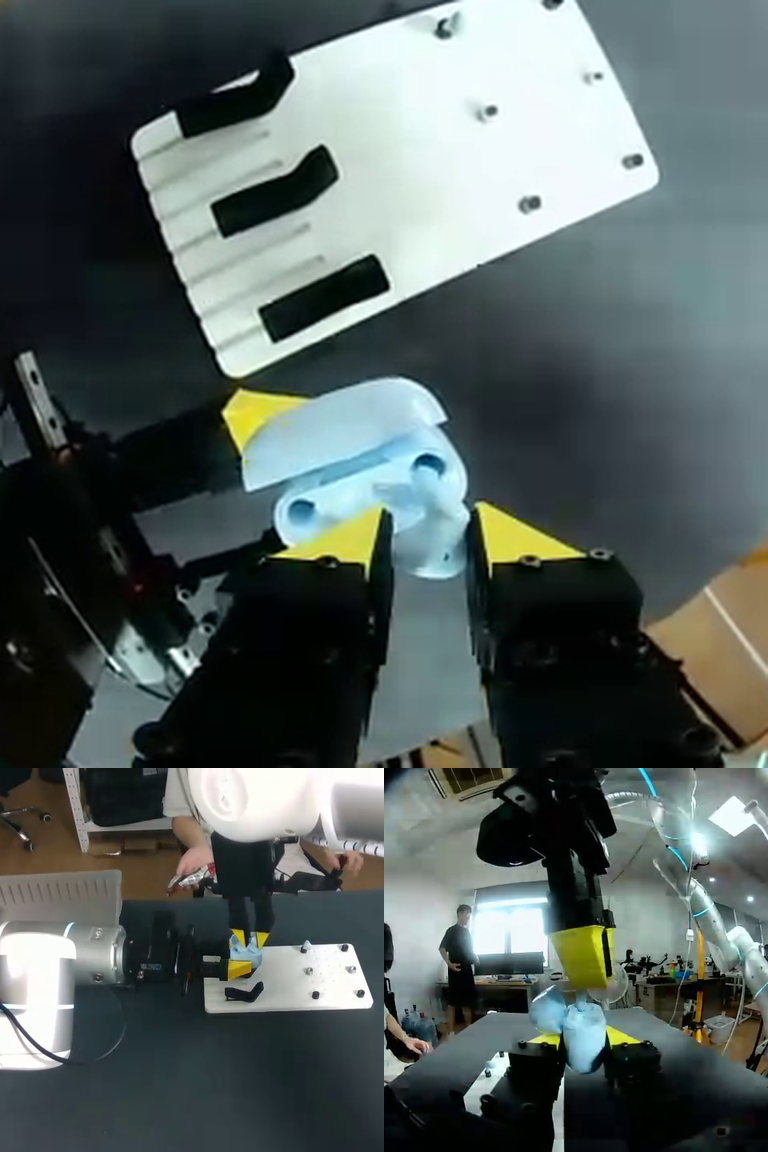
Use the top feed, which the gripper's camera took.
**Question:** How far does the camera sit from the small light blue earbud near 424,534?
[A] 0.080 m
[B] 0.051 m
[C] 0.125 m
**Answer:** C

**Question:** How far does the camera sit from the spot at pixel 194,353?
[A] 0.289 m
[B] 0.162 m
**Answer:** A

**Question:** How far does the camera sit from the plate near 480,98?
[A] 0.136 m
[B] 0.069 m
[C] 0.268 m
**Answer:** C

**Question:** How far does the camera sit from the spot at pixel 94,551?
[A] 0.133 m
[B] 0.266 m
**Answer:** A

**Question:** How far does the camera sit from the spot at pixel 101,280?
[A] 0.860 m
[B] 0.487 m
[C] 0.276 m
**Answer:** C

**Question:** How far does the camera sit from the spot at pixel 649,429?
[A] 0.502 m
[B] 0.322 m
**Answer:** B

